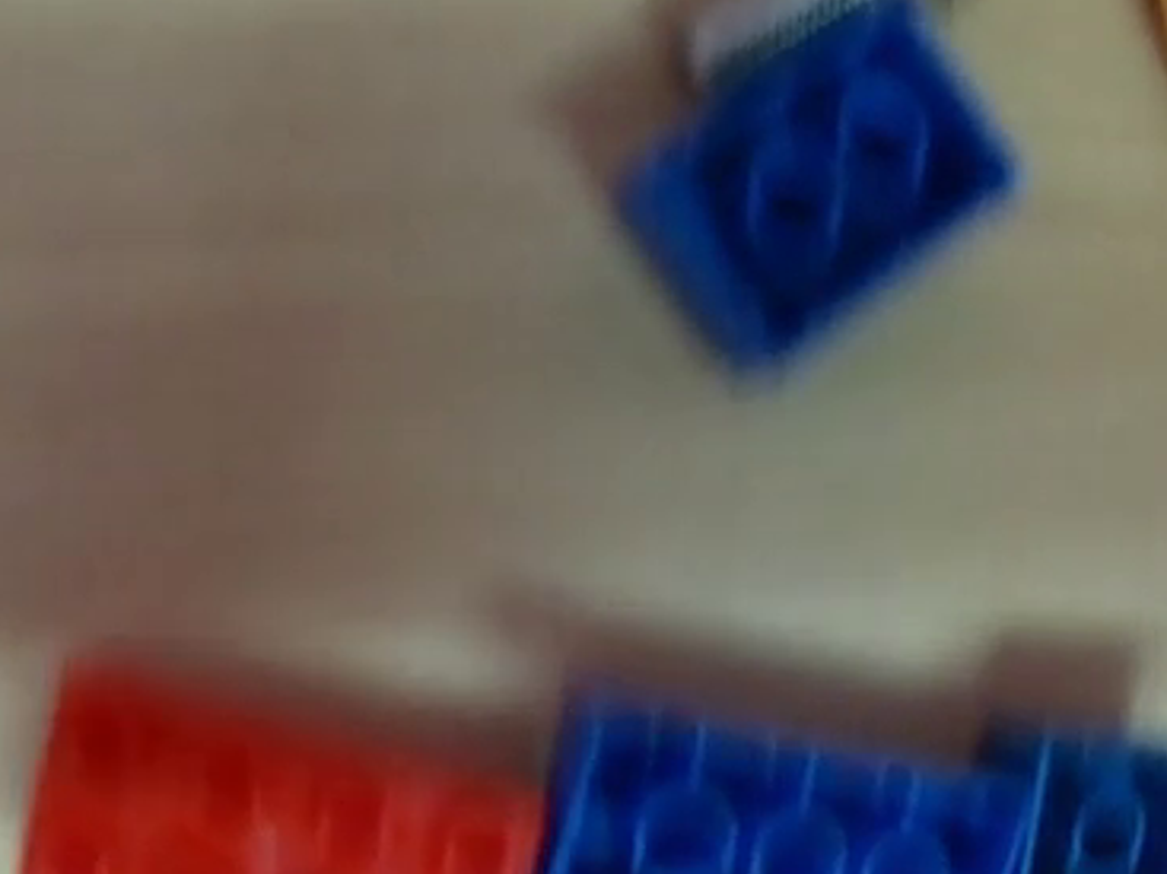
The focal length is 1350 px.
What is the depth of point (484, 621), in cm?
18.3
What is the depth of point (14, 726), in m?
0.174
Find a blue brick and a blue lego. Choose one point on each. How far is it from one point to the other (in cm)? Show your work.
Blue brick: at (796, 866), depth ≈ 17.0 cm
Blue lego: at (841, 163), depth ≈ 17.0 cm
Offset in the image plane ≈ 9.3 cm
Depth offset = 17.0 - 17.0 = 0.0 cm
Straight-line distance = √(offset in the image plane² + depth offset²) = √(9.3² + 0.0²) = 9.3 cm
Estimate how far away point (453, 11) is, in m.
0.183
